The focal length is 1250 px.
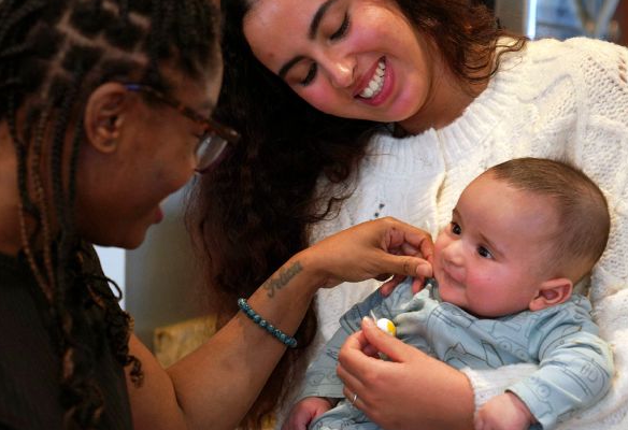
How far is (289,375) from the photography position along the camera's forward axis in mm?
1671

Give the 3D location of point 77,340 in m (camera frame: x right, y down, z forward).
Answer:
(-0.23, 0.12, 1.19)

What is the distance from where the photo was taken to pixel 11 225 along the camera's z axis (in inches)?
44.6

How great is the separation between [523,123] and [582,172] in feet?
0.33

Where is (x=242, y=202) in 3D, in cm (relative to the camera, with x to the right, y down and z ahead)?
(-10, -2, 168)

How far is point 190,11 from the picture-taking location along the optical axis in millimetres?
1148

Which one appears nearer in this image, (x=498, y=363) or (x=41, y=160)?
(x=41, y=160)

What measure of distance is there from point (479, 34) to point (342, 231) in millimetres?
326

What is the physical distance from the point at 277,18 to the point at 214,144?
19 centimetres

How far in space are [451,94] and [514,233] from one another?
252 mm

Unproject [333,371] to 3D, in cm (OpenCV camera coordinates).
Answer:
(2, 20, 157)

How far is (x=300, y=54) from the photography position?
1575 mm

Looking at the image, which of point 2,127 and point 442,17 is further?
point 442,17

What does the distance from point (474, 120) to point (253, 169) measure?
303 mm

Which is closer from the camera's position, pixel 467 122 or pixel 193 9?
pixel 193 9

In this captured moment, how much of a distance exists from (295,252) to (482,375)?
36cm

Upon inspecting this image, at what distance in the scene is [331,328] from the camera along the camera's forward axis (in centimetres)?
164

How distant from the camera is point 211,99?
3.92 feet

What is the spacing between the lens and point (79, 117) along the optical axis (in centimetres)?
110

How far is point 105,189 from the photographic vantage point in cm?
115

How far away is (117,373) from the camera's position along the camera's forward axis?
1287 mm
